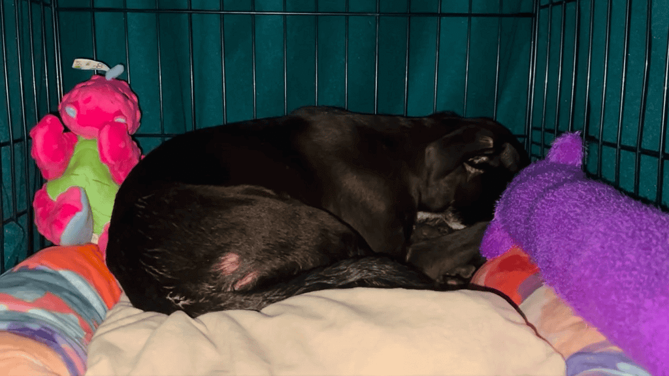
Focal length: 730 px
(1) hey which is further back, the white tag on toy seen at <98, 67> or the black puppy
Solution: The white tag on toy.
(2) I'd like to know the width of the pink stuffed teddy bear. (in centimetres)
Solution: Approximately 13.2 centimetres.
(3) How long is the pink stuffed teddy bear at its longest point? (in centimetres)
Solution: Approximately 24.5 centimetres.
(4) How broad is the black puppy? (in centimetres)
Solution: Approximately 20.2 centimetres.
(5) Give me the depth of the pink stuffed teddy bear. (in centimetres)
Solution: Approximately 96.8 centimetres.
